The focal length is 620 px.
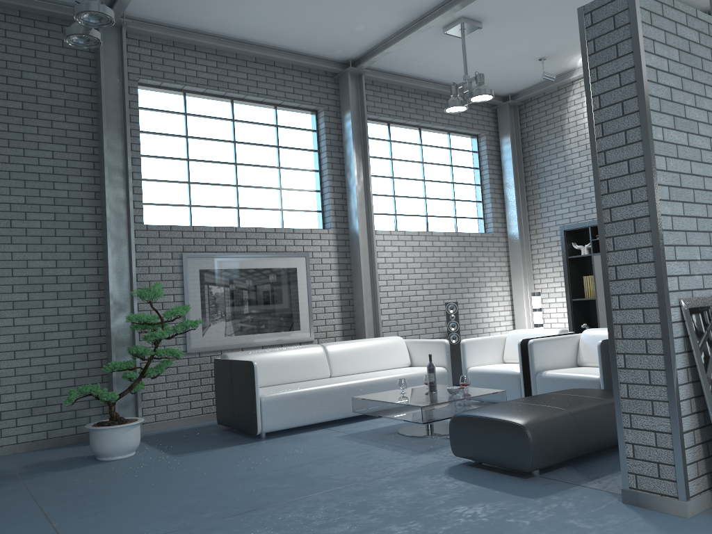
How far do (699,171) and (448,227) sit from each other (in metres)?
5.60

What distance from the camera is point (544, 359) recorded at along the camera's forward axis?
5.52 m

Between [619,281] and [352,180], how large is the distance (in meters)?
4.60

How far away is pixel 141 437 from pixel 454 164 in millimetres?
5614

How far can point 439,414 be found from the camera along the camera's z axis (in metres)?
4.55

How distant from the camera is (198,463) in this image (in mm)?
4452

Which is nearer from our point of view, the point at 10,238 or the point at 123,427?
the point at 123,427

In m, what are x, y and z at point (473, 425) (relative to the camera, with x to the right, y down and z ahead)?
(0.72, 0.97, 3.78)

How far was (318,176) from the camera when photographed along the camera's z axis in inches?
296

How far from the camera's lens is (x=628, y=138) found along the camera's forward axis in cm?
297

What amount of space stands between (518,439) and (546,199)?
5.92 meters

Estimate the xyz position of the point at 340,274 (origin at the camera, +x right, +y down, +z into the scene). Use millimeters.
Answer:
(-187, 95, 7356)

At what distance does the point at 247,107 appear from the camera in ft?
23.2

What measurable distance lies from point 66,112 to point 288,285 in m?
2.81

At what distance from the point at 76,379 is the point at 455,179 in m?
5.65

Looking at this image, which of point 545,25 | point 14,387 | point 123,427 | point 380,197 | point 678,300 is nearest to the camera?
point 678,300

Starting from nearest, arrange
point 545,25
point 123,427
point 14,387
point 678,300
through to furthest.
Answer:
1. point 678,300
2. point 123,427
3. point 14,387
4. point 545,25

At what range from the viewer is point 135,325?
4.92 m

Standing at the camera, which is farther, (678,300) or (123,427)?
(123,427)

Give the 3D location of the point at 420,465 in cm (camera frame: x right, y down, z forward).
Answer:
(41, 128, 398)

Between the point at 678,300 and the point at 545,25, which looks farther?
the point at 545,25

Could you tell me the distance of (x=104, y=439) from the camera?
15.4 ft

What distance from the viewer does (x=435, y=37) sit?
6903mm
